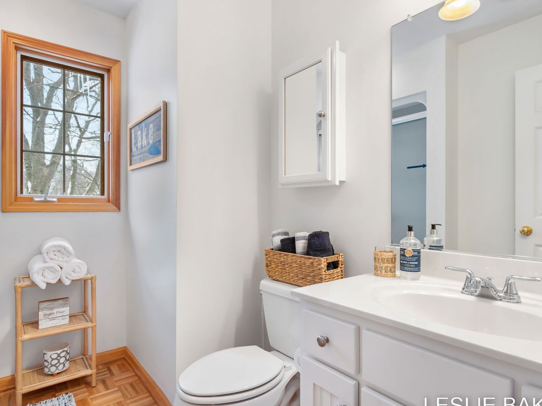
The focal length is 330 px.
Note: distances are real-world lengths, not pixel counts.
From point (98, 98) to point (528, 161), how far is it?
2.49m

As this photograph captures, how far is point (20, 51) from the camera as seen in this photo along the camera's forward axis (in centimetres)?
200

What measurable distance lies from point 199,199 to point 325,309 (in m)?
0.96

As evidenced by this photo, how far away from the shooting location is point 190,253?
1.66 metres

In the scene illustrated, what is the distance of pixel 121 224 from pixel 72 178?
45 centimetres

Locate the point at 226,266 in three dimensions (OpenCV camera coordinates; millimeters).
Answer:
(-244, 347, 1785)

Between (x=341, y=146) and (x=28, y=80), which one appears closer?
(x=341, y=146)

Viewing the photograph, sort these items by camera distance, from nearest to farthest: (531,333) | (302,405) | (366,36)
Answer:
(531,333) < (302,405) < (366,36)

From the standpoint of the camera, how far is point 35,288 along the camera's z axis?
6.44 feet

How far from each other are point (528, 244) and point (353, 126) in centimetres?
79

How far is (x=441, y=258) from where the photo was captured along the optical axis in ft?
4.02

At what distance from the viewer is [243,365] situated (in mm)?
1342

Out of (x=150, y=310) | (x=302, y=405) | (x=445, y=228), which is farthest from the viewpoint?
(x=150, y=310)

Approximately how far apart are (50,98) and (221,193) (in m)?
1.40

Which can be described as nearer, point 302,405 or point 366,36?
point 302,405

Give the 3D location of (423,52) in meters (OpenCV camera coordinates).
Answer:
(0.59, -0.58, 1.29)

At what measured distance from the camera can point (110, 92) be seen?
7.57ft

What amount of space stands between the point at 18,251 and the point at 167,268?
3.32 ft

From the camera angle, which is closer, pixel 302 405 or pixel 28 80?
pixel 302 405

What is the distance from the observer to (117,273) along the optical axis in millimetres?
2258

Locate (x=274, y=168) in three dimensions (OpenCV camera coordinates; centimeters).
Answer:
(2, -21, 197)

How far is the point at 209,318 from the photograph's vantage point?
1.71 meters

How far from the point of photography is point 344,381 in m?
0.89
